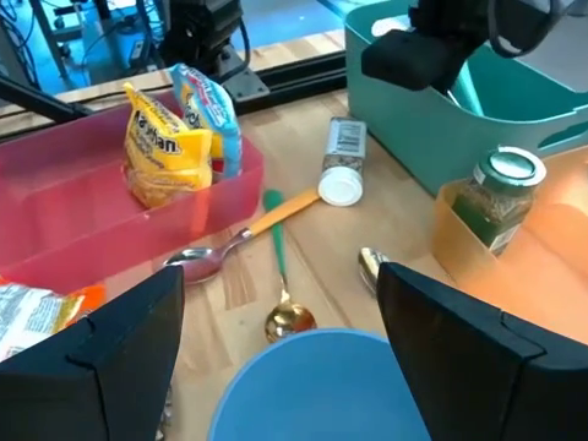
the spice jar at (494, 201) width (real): 2.0 inches
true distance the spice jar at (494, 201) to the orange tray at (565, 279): 5.0 inches
